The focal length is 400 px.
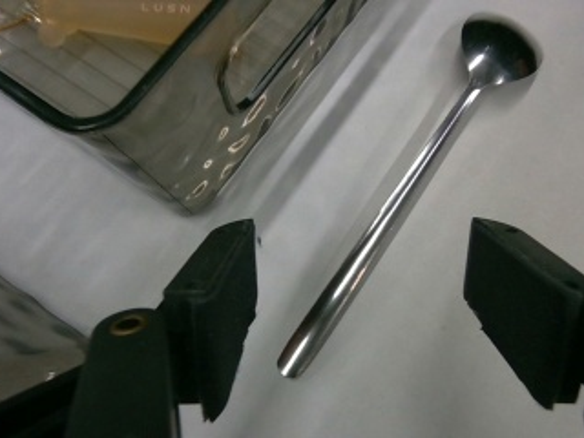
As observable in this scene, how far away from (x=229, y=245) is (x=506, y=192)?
122 millimetres

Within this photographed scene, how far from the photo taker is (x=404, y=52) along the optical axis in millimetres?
172

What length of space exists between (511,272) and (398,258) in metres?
0.07

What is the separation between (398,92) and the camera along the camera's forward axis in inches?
6.57

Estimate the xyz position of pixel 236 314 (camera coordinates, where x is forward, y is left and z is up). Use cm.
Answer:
(8.4, 1.1, -2.0)

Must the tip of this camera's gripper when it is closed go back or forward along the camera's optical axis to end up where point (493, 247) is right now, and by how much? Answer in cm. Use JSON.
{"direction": "back", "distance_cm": 3.0}

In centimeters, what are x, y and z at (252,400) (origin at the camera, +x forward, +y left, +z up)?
(14.1, 1.4, -6.4)

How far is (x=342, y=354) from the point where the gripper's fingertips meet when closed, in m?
0.05

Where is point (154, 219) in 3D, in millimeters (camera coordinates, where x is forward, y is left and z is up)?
(159, 53, 0)

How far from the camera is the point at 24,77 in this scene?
0.561 ft

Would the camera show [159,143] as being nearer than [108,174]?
Yes

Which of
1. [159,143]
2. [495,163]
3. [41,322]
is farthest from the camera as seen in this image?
[495,163]

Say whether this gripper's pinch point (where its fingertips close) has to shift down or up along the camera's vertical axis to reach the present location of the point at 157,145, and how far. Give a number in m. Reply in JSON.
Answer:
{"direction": "up", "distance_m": 0.026}

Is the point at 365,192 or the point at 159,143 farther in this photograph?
the point at 365,192

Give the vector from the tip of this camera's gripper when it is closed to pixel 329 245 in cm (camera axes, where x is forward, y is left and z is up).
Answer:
(4.1, 0.6, -0.3)

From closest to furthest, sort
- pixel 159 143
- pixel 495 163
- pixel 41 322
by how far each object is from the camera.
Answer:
1. pixel 159 143
2. pixel 41 322
3. pixel 495 163

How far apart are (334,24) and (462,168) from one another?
7.9 cm

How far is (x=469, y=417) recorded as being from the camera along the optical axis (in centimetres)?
13.5

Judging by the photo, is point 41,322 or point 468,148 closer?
point 41,322

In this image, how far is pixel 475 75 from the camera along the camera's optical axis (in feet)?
0.52

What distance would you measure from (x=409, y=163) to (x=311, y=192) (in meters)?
0.04

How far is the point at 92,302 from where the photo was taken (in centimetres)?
15.2

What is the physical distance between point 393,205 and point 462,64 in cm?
7.4

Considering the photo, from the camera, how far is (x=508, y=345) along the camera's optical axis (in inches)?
3.12

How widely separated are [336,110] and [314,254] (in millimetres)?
62

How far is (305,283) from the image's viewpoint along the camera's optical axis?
0.15 metres

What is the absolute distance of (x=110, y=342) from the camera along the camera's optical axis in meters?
0.07
